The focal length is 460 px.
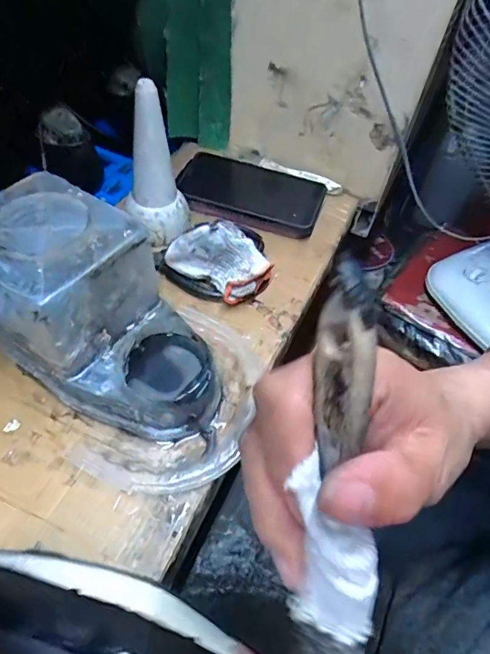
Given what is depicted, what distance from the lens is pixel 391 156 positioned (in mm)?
498

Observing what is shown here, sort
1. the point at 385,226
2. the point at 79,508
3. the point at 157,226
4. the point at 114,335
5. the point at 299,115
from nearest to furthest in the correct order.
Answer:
the point at 79,508 → the point at 114,335 → the point at 157,226 → the point at 299,115 → the point at 385,226

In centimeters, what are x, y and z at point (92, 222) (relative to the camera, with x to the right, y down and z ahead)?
(-10.3, -7.1, 31.2)

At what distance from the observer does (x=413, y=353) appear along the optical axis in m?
0.679

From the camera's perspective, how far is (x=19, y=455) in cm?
32.6

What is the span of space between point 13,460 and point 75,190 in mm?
197

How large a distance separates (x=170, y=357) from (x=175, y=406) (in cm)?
5.2

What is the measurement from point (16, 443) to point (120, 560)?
0.115m

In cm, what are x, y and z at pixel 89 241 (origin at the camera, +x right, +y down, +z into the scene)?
(-10.2, -5.6, 30.3)

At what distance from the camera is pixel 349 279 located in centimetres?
94.7

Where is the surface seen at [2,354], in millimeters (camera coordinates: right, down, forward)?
(-196, 22, 373)

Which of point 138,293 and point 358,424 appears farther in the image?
point 138,293

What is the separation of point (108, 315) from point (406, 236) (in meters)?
0.994

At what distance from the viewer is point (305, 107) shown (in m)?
0.501

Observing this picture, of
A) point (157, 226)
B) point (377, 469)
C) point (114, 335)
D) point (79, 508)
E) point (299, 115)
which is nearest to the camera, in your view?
point (377, 469)

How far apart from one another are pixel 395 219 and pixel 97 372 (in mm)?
949

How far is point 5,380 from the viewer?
360mm

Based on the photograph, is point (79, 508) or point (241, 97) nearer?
point (79, 508)

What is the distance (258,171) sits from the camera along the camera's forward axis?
20.46 inches

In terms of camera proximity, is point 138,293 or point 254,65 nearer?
point 138,293

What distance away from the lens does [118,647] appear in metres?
0.145

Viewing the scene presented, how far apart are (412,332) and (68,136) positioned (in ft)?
1.703

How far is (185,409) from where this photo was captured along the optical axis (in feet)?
1.046
